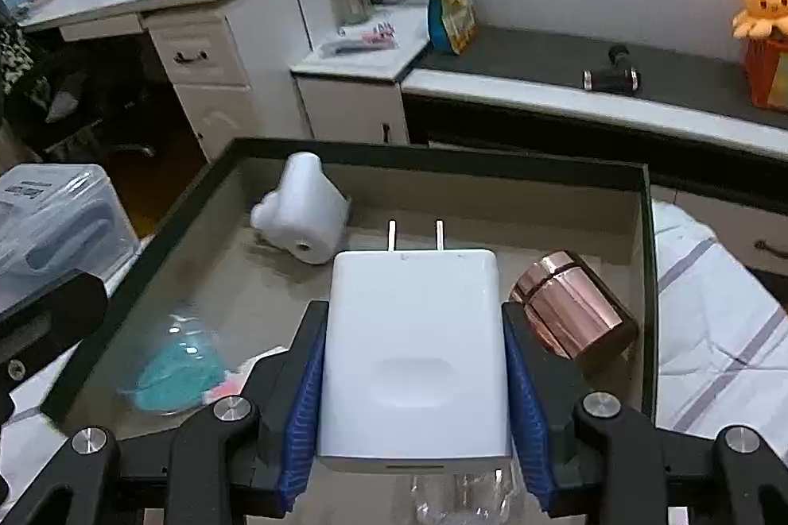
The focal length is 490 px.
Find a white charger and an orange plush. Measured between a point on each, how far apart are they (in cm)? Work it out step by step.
White charger: pixel (414, 397), depth ≈ 9.1 cm
Orange plush: pixel (772, 2), depth ≈ 74.9 cm
Difference in the image plane ≈ 85.6 cm
Depth difference = 74.9 − 9.1 = 65.8 cm
Distance = √(difference in the image plane² + depth difference²) = √(85.6² + 65.8²) = 108.0 cm
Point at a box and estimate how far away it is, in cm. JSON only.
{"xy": [786, 85], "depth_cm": 80.5}
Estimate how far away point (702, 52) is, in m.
1.048
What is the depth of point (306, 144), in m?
0.322
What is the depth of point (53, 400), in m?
0.189
